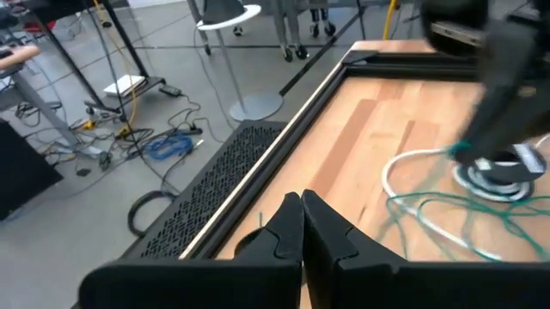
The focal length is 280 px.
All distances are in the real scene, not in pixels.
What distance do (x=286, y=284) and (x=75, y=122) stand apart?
304.3 cm

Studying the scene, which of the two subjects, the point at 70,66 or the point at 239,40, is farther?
the point at 239,40

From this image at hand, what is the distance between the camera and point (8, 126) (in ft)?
5.338

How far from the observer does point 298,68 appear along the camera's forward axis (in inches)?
94.04

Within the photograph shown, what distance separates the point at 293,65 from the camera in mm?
2441

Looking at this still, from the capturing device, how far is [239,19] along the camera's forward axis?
152.1 centimetres

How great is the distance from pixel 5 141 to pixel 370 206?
85.52 inches

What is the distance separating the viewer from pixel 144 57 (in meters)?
3.557

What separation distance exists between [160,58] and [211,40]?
67.5cm

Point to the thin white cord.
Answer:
(411, 153)

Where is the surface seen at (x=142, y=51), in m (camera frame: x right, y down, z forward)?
(-1.800, -1.406, 3.684)

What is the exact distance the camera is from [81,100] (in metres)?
2.807

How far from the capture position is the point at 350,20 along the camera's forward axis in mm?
2886

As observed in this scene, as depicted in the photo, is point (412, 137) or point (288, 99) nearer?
point (412, 137)

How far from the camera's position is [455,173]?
0.315 m

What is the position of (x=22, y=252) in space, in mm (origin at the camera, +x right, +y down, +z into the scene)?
(-1351, 508, 1464)

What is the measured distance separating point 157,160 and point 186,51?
2111 mm

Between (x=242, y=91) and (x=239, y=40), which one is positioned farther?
(x=239, y=40)
